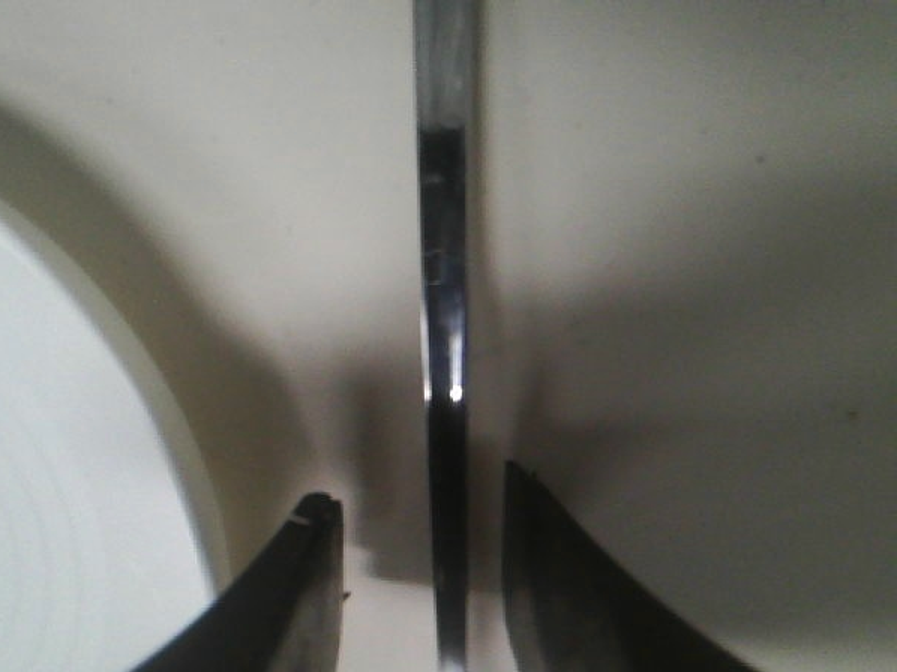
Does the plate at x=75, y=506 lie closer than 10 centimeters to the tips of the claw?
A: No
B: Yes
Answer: B
